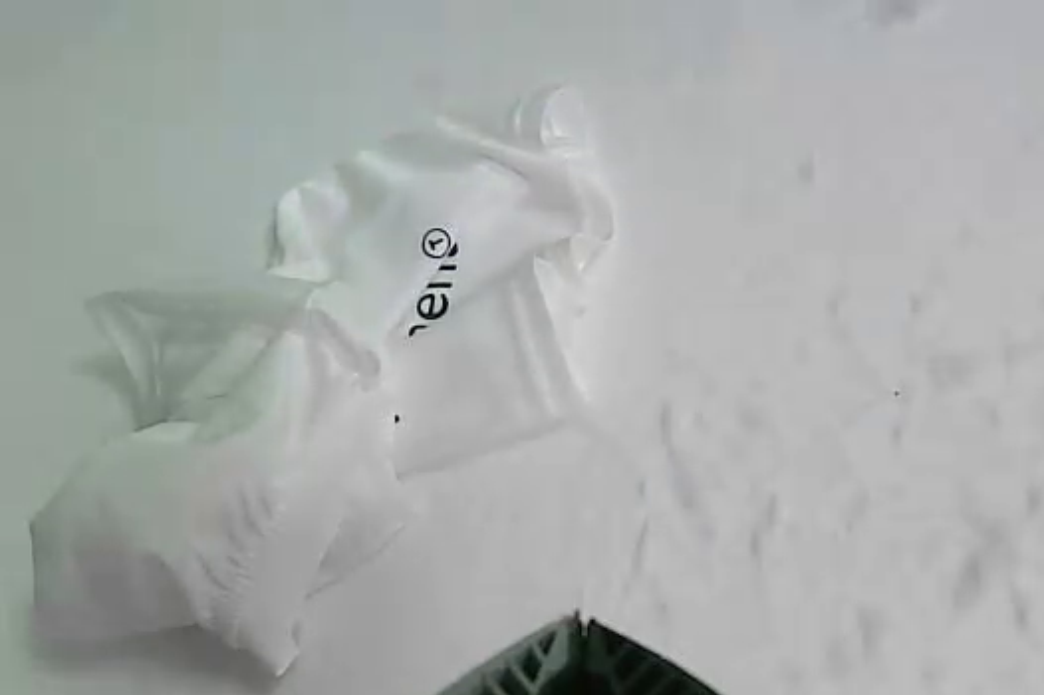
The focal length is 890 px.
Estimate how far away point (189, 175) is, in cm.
39.7
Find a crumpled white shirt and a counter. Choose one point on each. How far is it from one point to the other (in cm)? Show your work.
Crumpled white shirt: pixel (338, 427), depth ≈ 31.7 cm
Counter: pixel (953, 398), depth ≈ 31.3 cm
Offset across the image ≈ 21.6 cm
Depth offset = 31.7 - 31.3 = 0.4 cm
Total distance = √(offset across the image² + depth offset²) = √(21.6² + 0.4²) = 21.6 cm
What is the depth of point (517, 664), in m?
0.12
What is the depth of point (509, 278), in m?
0.33
